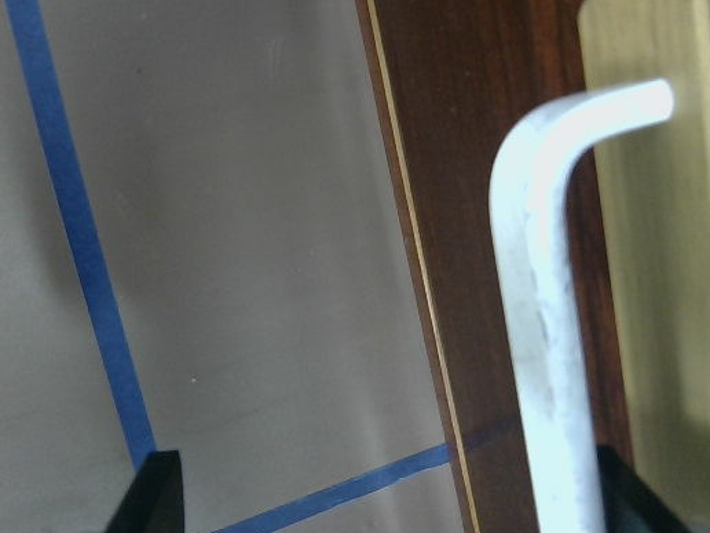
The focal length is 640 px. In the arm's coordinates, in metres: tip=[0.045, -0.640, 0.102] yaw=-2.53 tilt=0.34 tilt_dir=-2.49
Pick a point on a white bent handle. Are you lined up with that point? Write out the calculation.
White bent handle: at (541, 150)
Going straight down, the gripper lands at: (270, 353)
Offset right in the image ≈ 0.014 m
Offset up in the image ≈ 0.076 m
Image right, in the arm's axes = (cos(yaw), sin(yaw)) = (cos(-2.53), sin(-2.53)) = (-0.819, -0.574)
Image up, in the arm's axes = (-sin(yaw), cos(yaw)) = (0.574, -0.819)
Move = offset right · image right + offset up · image up = 0.014 · (-0.819, -0.574) + 0.076 · (0.574, -0.819) = (0.032, -0.070) m
New position = tip + move = (0.045, -0.640) + (0.032, -0.070) = (0.077, -0.710) m
Distance to move = √(0.032² + (-0.070)²) = 0.077 m
Lined up (within 0.02 m)? 0.077 ≥ 0.02, so no
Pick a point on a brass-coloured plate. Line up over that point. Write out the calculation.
Brass-coloured plate: at (647, 17)
Going straight down, the gripper lands at: (270, 353)
Offset right in the image ≈ 0.038 m
Offset up in the image ≈ 0.100 m
Image right, in the arm's axes = (cos(yaw), sin(yaw)) = (cos(-2.53), sin(-2.53)) = (-0.819, -0.574)
Image up, in the arm's axes = (-sin(yaw), cos(yaw)) = (0.574, -0.819)
Move = offset right · image right + offset up · image up = 0.038 · (-0.819, -0.574) + 0.100 · (0.574, -0.819) = (0.026, -0.104) m
New position = tip + move = (0.045, -0.640) + (0.026, -0.104) = (0.071, -0.744) m
Distance to move = √(0.026² + (-0.104)²) = 0.107 m
Lined up already (within 0.02 m)? 0.107 ≥ 0.02, so no
